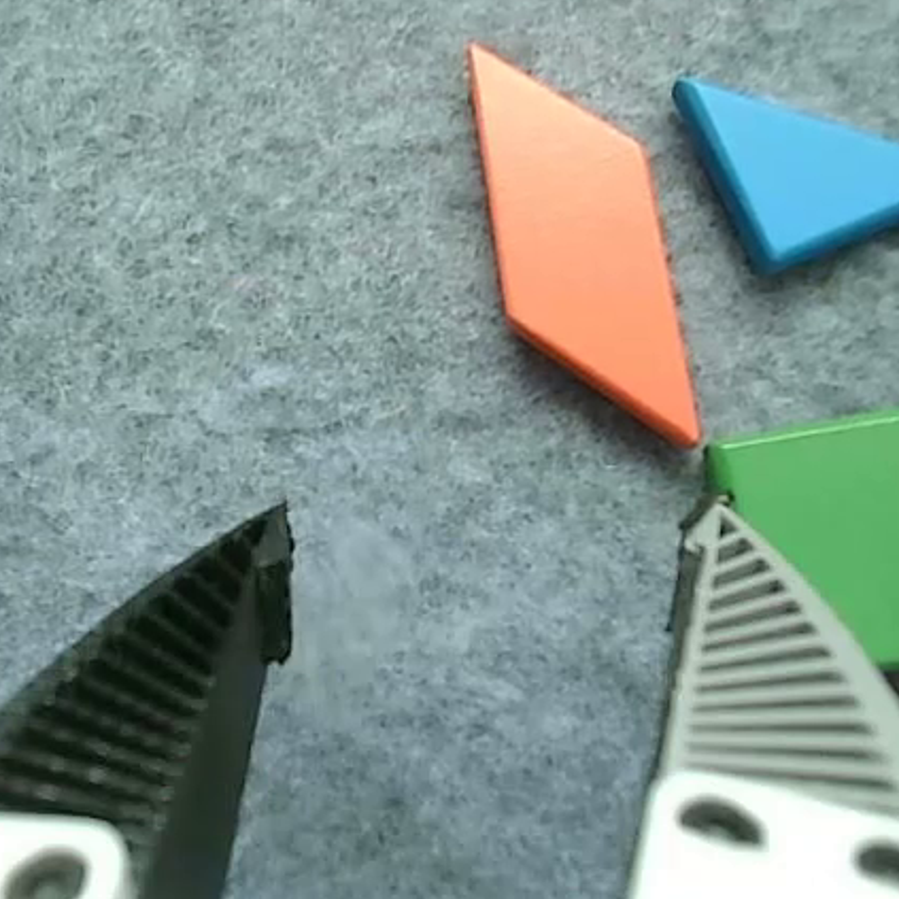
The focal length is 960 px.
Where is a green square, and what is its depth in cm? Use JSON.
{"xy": [887, 532], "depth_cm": 13.2}
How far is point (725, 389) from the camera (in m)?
0.149
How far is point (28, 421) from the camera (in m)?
0.170
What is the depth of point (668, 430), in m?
0.142
